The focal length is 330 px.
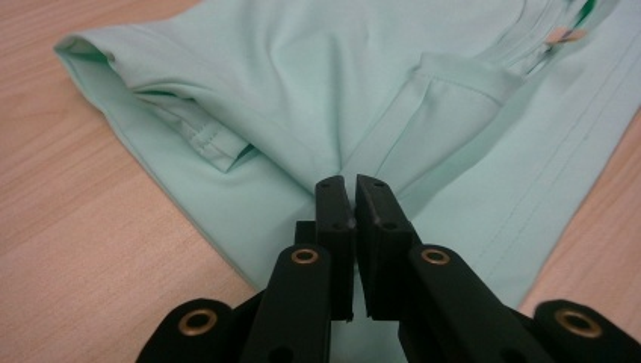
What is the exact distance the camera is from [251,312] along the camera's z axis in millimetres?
65

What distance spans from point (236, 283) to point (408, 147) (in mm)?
80

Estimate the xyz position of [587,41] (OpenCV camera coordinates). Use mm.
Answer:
(147, -77, 179)

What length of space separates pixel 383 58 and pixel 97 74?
0.130 metres

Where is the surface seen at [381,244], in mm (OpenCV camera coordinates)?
(14, 14, 74)

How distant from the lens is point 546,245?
4.74 inches

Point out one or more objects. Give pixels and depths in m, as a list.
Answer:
- shirt [303, 76]: 0.153 m

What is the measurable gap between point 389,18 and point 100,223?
0.555ft

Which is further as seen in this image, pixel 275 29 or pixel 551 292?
pixel 275 29

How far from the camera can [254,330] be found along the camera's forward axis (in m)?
0.051

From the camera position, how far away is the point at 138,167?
127 mm

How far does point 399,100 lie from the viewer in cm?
14.8

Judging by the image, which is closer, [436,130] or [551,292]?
[551,292]

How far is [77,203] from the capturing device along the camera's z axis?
0.397 feet

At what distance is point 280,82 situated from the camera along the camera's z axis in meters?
0.147

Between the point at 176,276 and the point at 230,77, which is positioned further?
the point at 230,77

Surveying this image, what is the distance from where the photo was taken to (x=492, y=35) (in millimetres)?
180

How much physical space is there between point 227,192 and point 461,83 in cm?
11.9
